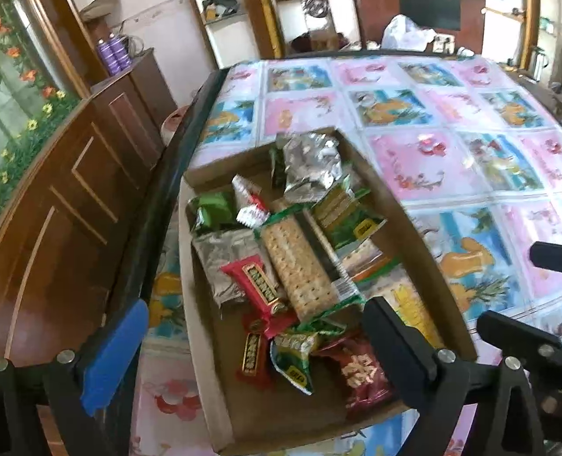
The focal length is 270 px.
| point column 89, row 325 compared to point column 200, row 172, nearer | point column 200, row 172 |
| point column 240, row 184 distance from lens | 287 millimetres |
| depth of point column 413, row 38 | 1069 millimetres |
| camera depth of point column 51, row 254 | 675 millimetres |
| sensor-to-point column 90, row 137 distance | 931 millimetres |
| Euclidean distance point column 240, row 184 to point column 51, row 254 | 849 millimetres |
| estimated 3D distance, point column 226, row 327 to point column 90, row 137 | 1172 millimetres |
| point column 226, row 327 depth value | 228 millimetres |
